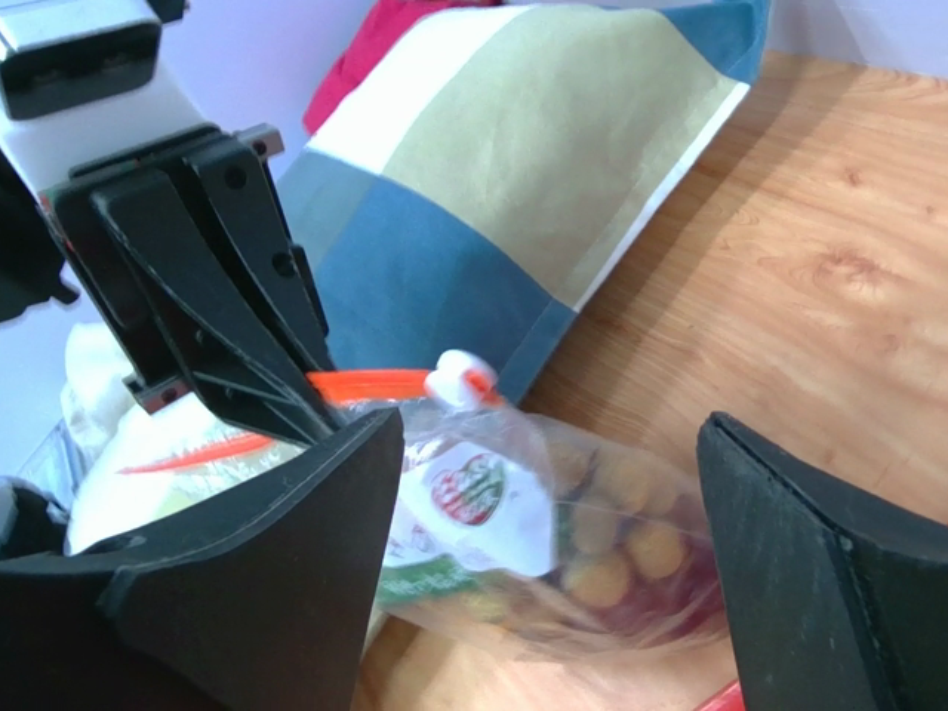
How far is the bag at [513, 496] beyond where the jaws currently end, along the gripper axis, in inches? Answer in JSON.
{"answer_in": 0.5}
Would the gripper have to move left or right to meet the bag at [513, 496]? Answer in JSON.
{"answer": "left"}
